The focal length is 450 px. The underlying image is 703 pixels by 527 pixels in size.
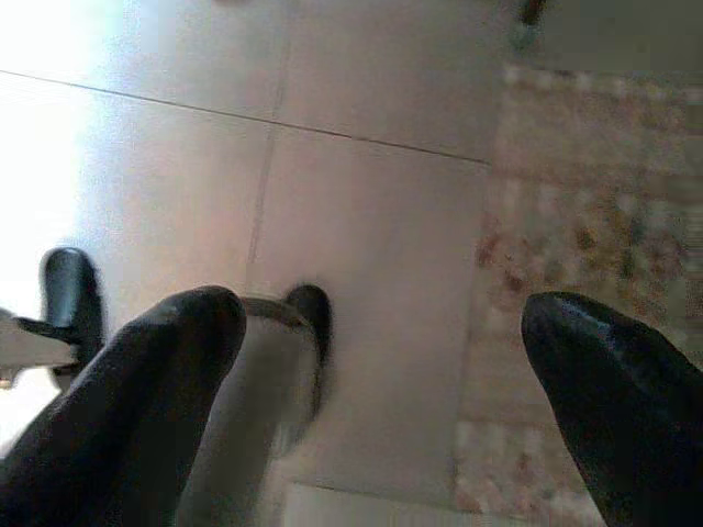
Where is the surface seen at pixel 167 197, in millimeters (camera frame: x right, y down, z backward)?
(-252, -85, -600)

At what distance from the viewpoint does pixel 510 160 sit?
0.604 m

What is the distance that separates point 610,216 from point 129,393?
67.3cm

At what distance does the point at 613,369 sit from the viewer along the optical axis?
0.071 meters

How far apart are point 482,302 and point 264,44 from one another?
0.459m

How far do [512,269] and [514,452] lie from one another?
0.846ft

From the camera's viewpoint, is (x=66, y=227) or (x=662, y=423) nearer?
(x=662, y=423)

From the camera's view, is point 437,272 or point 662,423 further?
point 437,272

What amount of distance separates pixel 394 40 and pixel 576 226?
13.94 inches

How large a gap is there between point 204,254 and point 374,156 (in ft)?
0.872

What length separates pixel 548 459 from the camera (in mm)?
619

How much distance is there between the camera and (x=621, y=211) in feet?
1.991

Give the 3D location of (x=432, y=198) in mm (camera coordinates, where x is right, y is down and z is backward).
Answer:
(108, -84, -604)

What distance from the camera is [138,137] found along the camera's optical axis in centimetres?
59.7

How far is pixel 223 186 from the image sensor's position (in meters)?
0.600

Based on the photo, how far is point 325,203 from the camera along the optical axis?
1.973 ft

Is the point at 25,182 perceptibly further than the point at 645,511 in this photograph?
Yes

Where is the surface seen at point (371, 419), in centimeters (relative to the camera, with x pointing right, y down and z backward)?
(2.6, 22.4, -61.8)

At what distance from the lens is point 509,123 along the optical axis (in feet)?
1.973

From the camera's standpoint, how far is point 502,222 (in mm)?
607

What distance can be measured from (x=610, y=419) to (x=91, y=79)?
0.708m
